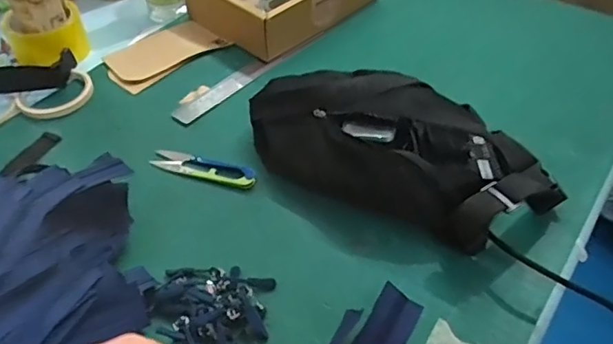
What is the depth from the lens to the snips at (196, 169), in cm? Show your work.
Edges: (150, 160), (254, 184)
True size across the line of sight ≈ 11.4 cm
Apparent size = √((254 - 150)² + (184 - 160)²) = 107 px
Focal length ≈ 530 px
Distance = focal length · true size / apparent size = 530 · 11.4 / 107 = 56.5 cm
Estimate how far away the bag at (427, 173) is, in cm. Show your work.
Edges: (264, 85), (555, 207)
True size across the line of sight ≈ 31.8 cm
Apparent size = √((555 - 264)² + (207 - 85)²) = 316 px
Distance = focal length · true size / apparent size = 530 · 31.8 / 316 = 53.3 cm
